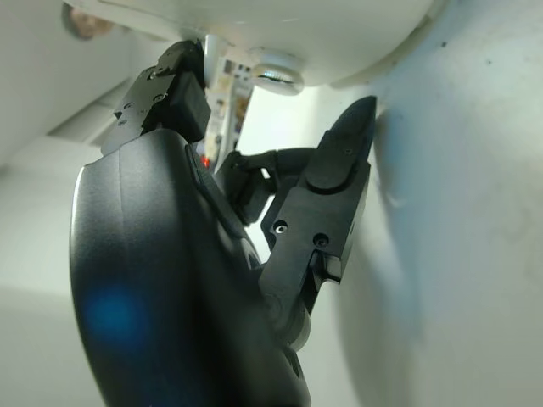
From the lens, point (381, 358) is about 3.5 inches away.
The range from the camera to point (481, 262) is 2.4 inches.
The distance from the camera to point (352, 307) is 4.2 inches.
For point (355, 336) versus point (444, 304), closer to the camera is point (444, 304).
Looking through the camera, point (445, 378) is about 2.6 inches away.
distance from point (381, 358) to point (355, 336) is roughly 0.6 inches
